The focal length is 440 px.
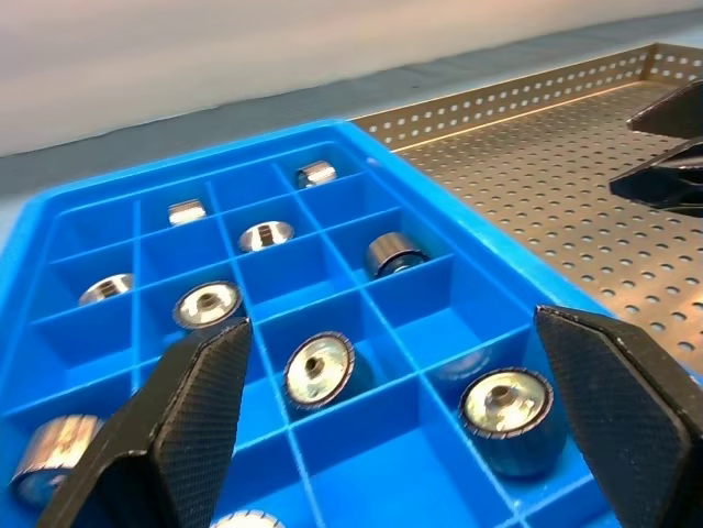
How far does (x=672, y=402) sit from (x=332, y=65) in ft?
1.984

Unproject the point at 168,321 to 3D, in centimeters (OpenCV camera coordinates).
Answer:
(-9.9, 2.8, 23.1)

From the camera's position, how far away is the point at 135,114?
54.0cm

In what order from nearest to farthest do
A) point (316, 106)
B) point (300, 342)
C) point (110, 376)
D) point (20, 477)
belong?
point (20, 477)
point (110, 376)
point (300, 342)
point (316, 106)

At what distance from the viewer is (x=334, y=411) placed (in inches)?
6.03

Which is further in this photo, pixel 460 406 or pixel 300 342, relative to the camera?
pixel 300 342

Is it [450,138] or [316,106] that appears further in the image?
[316,106]

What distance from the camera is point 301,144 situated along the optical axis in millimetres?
327

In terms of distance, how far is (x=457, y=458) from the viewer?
0.149 metres

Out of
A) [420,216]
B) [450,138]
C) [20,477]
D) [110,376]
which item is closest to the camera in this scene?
[20,477]

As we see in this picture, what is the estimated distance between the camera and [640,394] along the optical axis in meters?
0.068

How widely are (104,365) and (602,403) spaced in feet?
0.746

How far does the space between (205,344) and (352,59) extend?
1.940ft

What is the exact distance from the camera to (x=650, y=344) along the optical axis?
0.075 m

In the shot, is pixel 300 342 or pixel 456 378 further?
pixel 300 342

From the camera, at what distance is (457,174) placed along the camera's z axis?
36.8cm

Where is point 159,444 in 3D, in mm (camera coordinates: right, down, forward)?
(-28, 25, 61)

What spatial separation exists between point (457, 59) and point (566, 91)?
0.206 meters

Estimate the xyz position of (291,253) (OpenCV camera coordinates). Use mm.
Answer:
(-35, -9, 242)

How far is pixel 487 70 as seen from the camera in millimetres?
578

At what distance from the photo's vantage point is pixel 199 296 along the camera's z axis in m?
0.221

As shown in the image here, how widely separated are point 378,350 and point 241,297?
74 millimetres

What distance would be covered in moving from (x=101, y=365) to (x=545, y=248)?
26.6 cm
